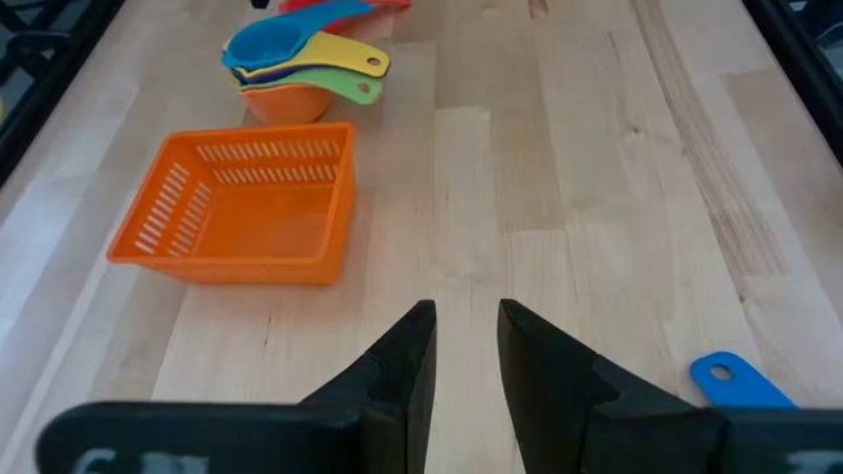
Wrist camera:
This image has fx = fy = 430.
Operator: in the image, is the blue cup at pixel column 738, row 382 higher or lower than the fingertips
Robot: lower
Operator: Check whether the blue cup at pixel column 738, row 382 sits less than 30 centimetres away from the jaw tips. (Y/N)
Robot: Y
